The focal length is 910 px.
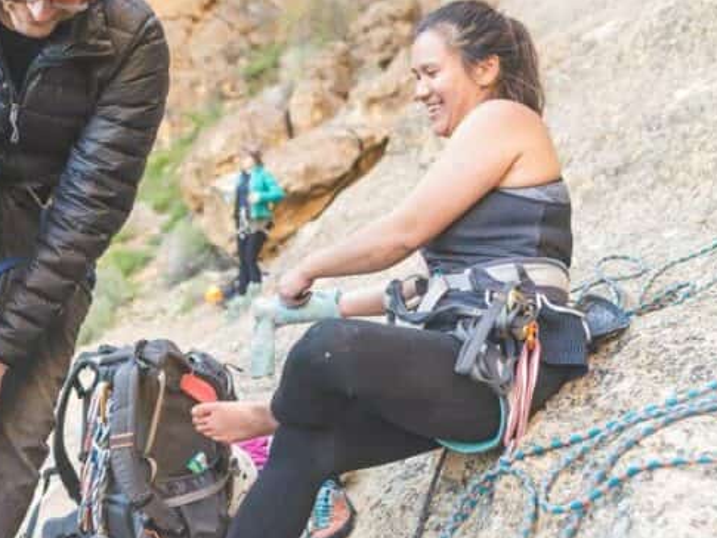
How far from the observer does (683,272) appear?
3085mm

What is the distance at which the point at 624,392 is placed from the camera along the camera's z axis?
219 centimetres

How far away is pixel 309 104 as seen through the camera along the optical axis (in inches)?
368

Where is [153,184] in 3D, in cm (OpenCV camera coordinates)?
(-264, -108, 1161)

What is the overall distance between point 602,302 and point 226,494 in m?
1.27

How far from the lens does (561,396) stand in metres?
2.28

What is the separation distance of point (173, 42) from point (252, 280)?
695 centimetres

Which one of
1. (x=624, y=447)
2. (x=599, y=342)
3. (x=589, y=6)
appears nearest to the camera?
(x=624, y=447)

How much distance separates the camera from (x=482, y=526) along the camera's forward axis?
2062 millimetres

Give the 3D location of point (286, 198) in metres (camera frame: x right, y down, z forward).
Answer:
(-0.64, -0.60, 7.97)

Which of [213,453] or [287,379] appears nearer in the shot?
[287,379]

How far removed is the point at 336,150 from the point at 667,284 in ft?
17.5

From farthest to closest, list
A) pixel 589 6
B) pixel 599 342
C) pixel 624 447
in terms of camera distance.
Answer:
1. pixel 589 6
2. pixel 599 342
3. pixel 624 447

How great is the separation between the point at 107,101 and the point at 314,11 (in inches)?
427

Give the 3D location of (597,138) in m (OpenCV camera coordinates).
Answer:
(1.36, -0.74, 5.34)

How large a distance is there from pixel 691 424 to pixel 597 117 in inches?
157

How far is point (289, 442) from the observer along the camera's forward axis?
6.63ft

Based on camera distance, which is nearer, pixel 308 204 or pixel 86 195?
pixel 86 195

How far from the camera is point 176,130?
1274cm

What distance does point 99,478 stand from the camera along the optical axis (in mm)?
2625

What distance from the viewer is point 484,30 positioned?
232 centimetres

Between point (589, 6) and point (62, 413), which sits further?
point (589, 6)

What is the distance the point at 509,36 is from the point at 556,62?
467 cm
